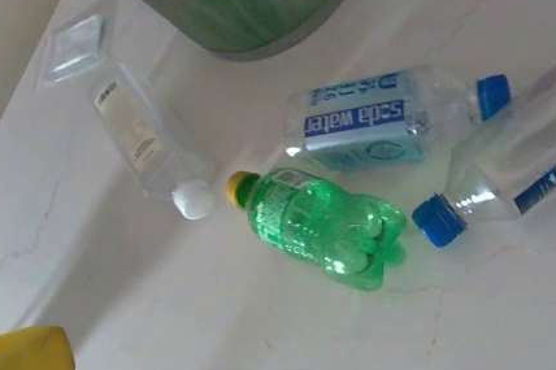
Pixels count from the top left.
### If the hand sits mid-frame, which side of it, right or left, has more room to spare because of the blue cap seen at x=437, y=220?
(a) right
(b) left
(b)

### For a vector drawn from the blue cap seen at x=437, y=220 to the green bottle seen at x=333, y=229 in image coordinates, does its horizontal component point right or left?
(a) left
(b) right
(a)

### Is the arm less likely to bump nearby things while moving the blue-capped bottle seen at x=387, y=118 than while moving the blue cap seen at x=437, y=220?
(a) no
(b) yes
(a)

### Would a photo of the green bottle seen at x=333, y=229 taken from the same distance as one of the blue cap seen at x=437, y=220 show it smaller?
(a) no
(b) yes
(a)

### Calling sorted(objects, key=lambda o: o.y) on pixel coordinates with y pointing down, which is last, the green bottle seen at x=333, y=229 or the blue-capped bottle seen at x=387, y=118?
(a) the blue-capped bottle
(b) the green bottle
(b)

